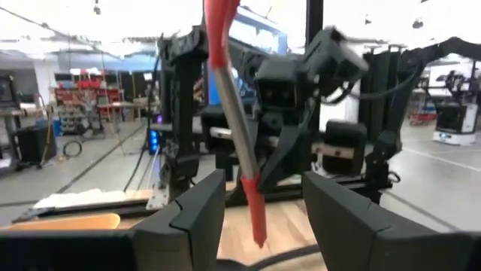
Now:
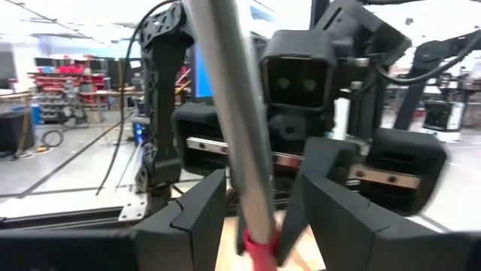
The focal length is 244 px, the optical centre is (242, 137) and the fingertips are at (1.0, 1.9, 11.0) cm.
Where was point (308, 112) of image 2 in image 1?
[285, 111]
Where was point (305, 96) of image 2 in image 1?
[284, 101]
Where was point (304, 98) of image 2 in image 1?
[284, 102]
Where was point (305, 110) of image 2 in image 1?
[283, 109]
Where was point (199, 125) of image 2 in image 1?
[218, 120]
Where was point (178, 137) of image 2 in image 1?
[202, 129]
